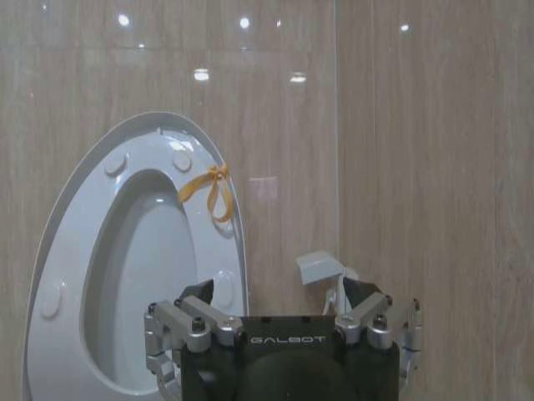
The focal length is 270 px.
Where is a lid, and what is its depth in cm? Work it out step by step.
Pixel: (142, 275)
Endpoints: (37, 256), (244, 256)
Size in the image = 244 - 37 = 207 px
Real size ≈ 38.0 cm
Distance from the camera = focal length × real size / size in the image = 270 × 38.0 / 207 = 49.6 cm
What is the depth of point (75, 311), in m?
0.462
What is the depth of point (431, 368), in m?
0.410
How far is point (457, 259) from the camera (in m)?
0.355
